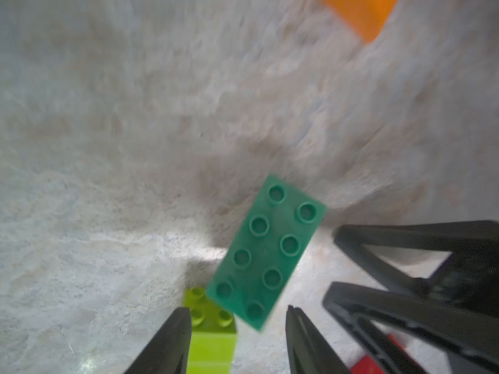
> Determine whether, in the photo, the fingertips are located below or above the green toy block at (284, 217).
below
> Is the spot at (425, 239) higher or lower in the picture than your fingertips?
higher
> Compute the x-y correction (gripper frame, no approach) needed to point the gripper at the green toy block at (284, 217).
right: 2.0 cm and up: 3.6 cm
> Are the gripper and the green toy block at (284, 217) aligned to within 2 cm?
nope
